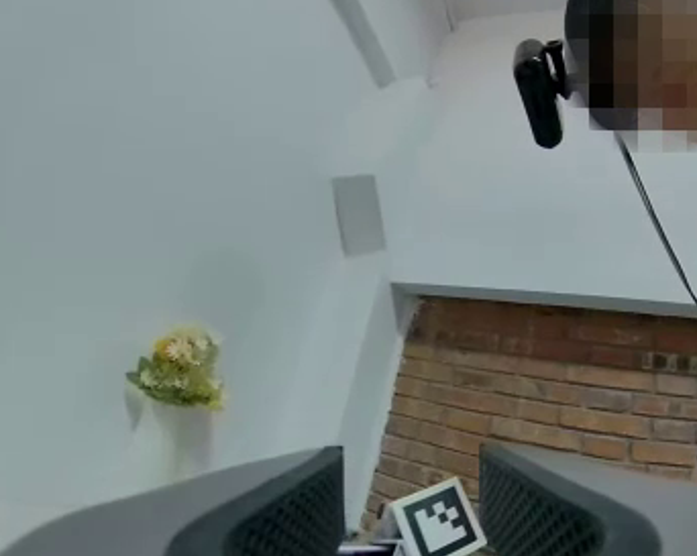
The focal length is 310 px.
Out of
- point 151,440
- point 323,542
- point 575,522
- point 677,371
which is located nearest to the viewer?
point 575,522

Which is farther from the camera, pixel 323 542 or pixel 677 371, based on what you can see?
pixel 677 371

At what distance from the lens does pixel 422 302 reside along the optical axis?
0.943 m

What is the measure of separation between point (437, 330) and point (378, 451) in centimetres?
39.4

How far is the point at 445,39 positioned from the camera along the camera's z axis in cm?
135.5

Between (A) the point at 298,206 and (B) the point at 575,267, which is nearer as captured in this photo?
(B) the point at 575,267

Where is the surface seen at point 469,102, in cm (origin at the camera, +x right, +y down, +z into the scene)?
(43.4, -68.1, 103.8)

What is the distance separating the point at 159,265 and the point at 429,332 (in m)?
0.702

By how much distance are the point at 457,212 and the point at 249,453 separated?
82.5 centimetres

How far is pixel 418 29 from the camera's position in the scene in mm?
1132

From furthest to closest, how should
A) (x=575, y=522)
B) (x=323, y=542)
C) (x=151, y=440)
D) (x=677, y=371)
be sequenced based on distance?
(x=677, y=371), (x=151, y=440), (x=323, y=542), (x=575, y=522)

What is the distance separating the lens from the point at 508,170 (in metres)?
0.816

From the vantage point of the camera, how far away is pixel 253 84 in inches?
25.22

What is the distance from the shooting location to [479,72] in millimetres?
1103

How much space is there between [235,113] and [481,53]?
1207 mm

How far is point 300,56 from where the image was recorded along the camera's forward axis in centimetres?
73.9

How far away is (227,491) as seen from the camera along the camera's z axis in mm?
65

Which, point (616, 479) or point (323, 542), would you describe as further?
point (323, 542)

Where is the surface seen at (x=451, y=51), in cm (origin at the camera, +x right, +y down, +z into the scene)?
(45.2, -112.4, 128.4)

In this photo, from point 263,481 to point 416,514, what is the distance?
201 millimetres

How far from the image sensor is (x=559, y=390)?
622 millimetres

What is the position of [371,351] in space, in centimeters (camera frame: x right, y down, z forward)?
(5.9, 19.3, 79.7)

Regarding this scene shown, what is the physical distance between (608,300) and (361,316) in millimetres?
604
